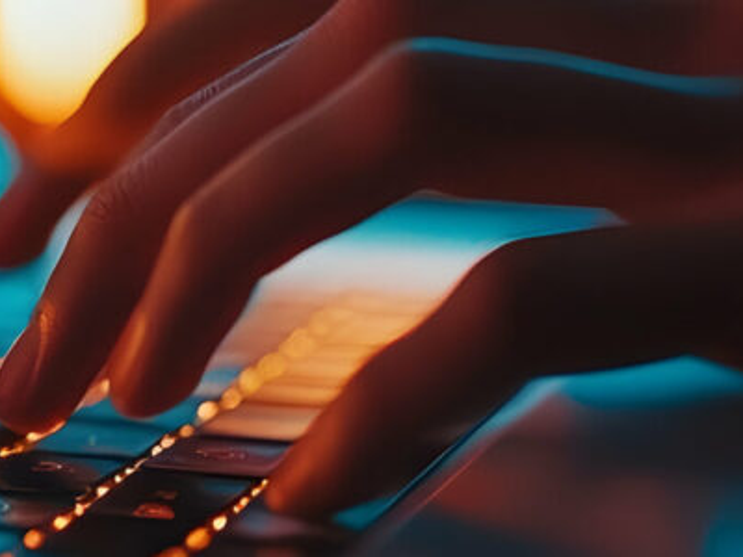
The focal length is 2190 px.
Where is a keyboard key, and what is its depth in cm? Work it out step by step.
Position in the image: (169, 496)
Opposite edges: (90, 505), (251, 489)
Apparent size = √((251 − 90)² + (505 − 489)²) = 162 px
Physical size ≈ 1.6 cm
Depth = focal length × physical size / apparent size = 2190 × 1.6 / 162 = 21.6 cm
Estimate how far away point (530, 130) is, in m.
0.207
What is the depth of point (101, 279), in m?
0.224
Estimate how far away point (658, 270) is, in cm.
20.3
